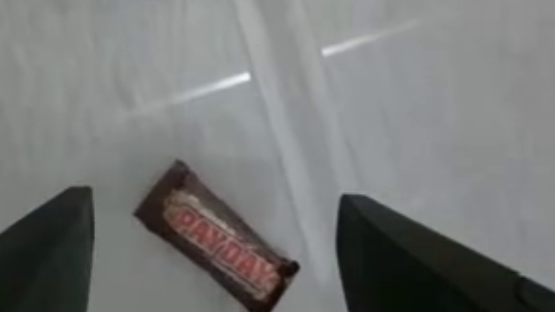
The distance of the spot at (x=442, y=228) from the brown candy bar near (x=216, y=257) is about 0.12 metres.
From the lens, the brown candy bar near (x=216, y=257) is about 0.32 metres away.
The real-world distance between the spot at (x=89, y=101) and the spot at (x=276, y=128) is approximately 0.10 metres.
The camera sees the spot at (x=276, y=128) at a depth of 0.34 metres.
